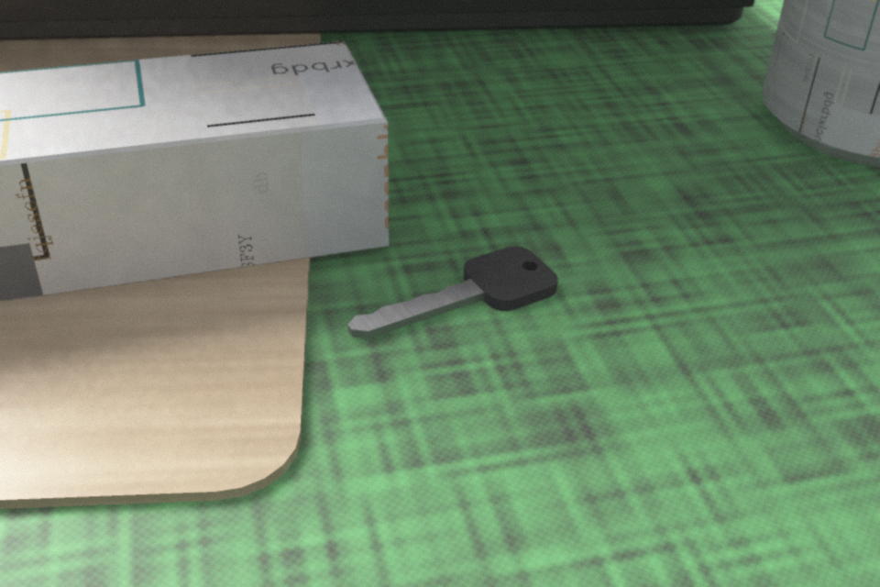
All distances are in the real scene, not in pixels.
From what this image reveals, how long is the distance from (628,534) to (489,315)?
0.222ft

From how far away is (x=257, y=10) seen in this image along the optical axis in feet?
1.135

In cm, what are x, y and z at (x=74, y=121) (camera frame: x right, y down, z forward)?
(-8.2, -3.8, 22.5)

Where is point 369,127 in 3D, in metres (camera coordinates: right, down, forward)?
(-0.016, -0.038, 0.229)

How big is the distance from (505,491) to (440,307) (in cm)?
5.5

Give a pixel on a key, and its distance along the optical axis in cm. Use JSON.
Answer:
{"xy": [483, 280], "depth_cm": 24.0}

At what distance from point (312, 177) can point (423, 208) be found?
1.80 inches

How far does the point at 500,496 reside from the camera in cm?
19.0

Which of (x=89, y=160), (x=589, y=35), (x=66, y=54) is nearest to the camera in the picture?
(x=89, y=160)

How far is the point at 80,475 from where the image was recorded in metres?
0.188

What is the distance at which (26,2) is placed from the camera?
33.4 centimetres

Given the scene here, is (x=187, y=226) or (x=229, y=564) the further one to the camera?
(x=187, y=226)

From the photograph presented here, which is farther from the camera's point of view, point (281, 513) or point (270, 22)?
point (270, 22)

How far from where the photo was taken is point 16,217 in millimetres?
218

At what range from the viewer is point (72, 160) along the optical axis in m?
0.214

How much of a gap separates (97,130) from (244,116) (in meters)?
0.032

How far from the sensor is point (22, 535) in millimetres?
180

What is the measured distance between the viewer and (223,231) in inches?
9.23
